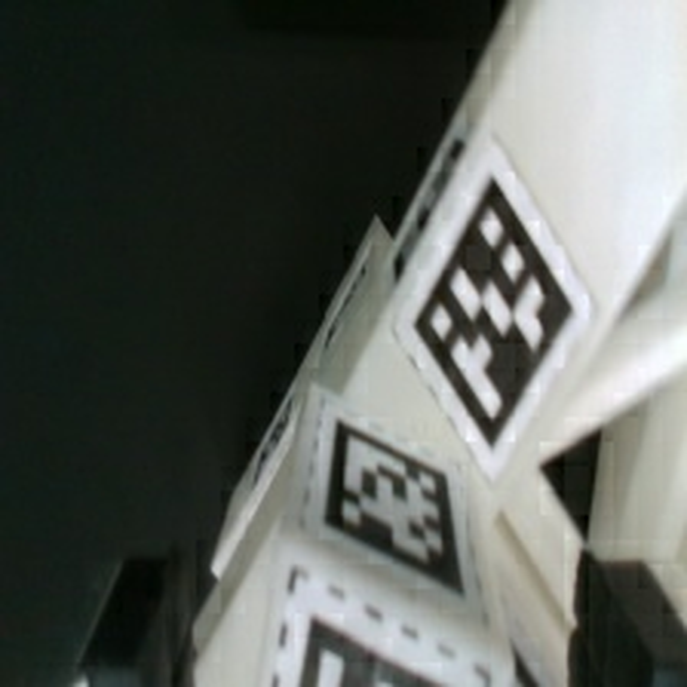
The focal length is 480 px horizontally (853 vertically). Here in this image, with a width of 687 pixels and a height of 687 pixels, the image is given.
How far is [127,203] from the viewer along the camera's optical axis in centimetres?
18.8

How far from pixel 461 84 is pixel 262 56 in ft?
0.236

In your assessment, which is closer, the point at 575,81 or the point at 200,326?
the point at 575,81

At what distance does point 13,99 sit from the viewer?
186mm

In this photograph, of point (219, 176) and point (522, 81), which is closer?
point (522, 81)

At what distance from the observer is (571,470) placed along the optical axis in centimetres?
18.8

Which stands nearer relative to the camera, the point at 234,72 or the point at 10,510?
the point at 234,72

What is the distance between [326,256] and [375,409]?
0.091m

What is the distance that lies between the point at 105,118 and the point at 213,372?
0.220 ft

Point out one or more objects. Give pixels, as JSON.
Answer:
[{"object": "tags", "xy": [492, 292]}]

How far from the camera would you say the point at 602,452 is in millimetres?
178

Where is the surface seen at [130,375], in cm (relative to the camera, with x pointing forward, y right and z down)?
(19.9, -8.9, 0.9)

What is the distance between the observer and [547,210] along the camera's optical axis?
8.9 centimetres

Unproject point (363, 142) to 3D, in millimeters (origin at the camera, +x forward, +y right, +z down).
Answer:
(178, 5, -40)

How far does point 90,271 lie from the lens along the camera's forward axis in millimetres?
194

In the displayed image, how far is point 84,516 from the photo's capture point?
8.28 inches

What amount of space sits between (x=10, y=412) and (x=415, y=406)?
0.627ft

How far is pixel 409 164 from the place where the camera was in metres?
0.177
